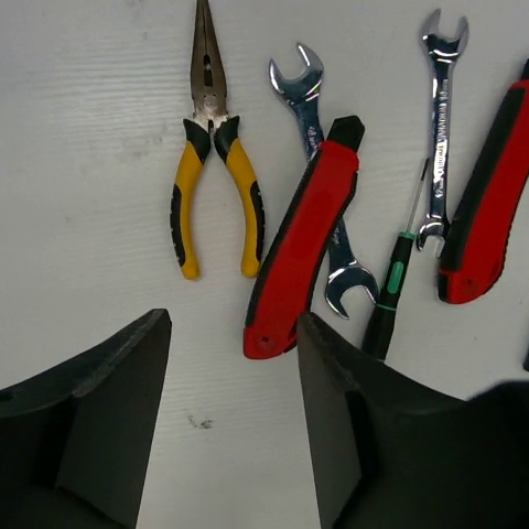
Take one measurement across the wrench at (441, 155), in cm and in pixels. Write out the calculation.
True span ≈ 12.2 cm
Edges: (440, 239), (444, 38)
Apparent span = √((444 - 440)² + (239 - 38)²) = 201 px
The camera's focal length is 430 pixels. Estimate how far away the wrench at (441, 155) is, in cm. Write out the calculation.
Distance = focal length · true span / apparent span = 430 · 12.2 / 201 = 26.1 cm
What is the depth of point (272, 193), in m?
0.271
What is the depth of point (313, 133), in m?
0.263
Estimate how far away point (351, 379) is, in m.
0.086
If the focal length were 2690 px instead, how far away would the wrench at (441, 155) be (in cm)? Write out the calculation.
Distance = focal length · true span / apparent span = 2690 · 12.2 / 201 = 163.3 cm
